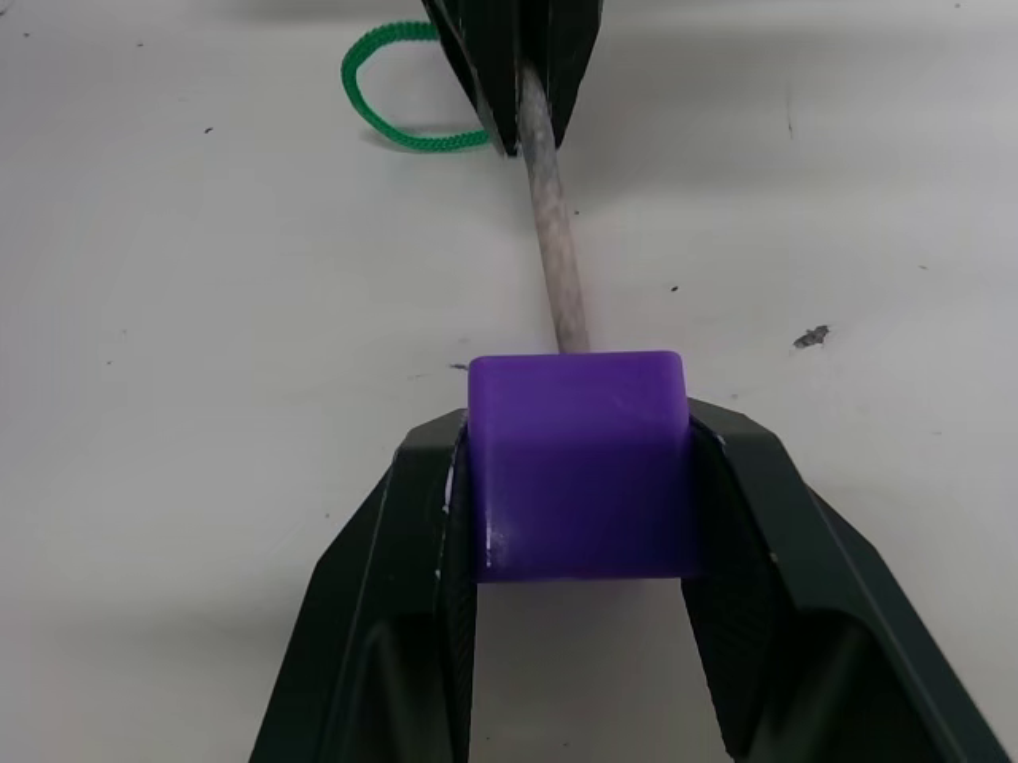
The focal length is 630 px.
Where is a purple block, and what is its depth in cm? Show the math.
Pixel: (579, 463)
Endpoints: (578, 355), (586, 579)
Apparent size = √((586 − 578)² + (579 − 355)²) = 224 px
Real size ≈ 2.9 cm
Distance = focal length × real size / apparent size = 630 × 2.9 / 224 = 8.2 cm
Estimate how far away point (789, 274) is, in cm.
11.5
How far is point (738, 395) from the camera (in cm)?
10.6
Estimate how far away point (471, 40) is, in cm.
9.2
